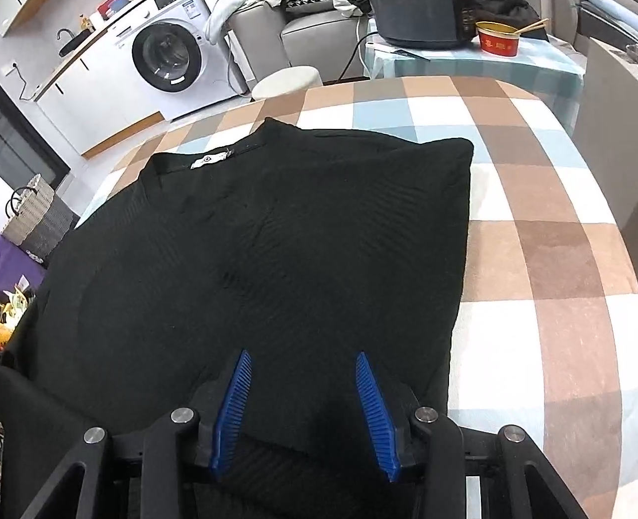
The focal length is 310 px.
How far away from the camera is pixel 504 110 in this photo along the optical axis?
27.7 centimetres

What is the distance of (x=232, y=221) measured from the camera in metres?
0.266

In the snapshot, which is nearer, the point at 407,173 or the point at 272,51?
the point at 407,173

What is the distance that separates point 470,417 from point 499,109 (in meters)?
0.325

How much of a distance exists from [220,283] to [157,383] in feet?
0.305

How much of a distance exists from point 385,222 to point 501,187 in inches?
4.46

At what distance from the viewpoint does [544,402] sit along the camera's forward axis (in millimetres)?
128

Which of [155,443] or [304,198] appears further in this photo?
[304,198]

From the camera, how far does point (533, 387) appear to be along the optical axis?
0.442 ft

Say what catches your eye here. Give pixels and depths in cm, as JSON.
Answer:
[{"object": "black ribbed knit sweater", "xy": [289, 248], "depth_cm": 22.5}]

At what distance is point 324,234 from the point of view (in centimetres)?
22.4

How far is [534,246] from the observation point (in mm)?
183

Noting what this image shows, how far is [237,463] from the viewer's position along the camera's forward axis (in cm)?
14.7

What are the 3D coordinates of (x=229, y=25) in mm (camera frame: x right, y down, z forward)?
(-429, -1206, 1161)

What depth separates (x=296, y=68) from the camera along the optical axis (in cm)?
123.2

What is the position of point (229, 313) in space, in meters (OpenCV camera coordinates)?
(-0.064, 0.039, 0.209)

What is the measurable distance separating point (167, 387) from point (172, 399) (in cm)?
1.1

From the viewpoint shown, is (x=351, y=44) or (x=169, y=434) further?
(x=351, y=44)
